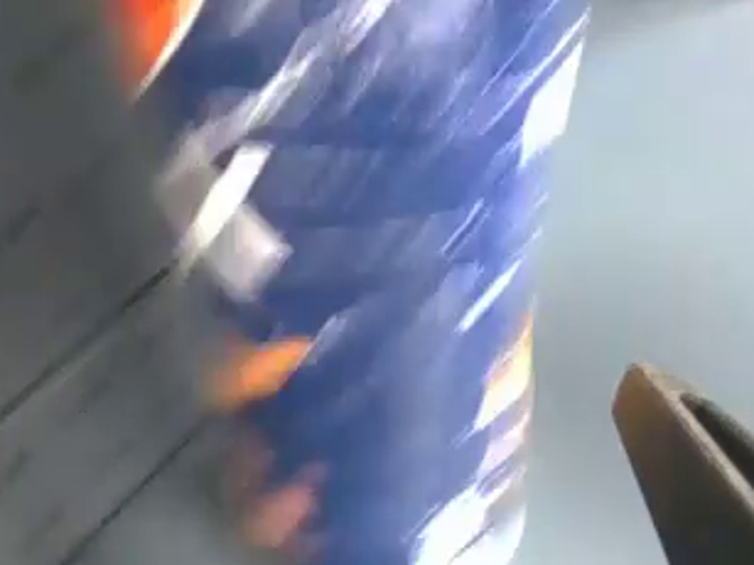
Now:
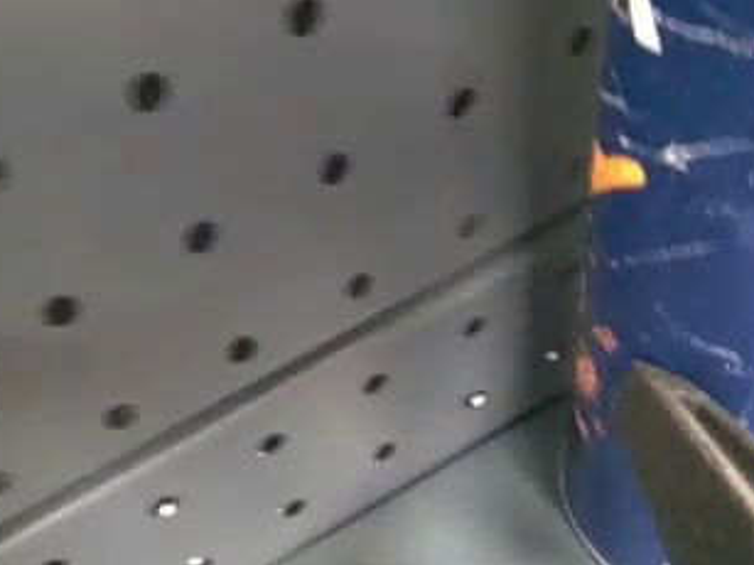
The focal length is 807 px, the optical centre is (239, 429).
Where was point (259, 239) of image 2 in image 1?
out of view
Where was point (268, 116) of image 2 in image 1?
out of view
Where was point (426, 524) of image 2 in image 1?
out of view
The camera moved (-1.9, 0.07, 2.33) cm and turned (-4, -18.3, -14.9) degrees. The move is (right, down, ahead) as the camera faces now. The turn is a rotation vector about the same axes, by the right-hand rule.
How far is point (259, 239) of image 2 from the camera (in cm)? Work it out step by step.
In image 1: out of view, so can't triangulate
Estimated depth ≈ 13.3 cm
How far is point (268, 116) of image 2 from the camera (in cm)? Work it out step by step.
In image 1: out of view, so can't triangulate
Estimated depth ≈ 11.9 cm
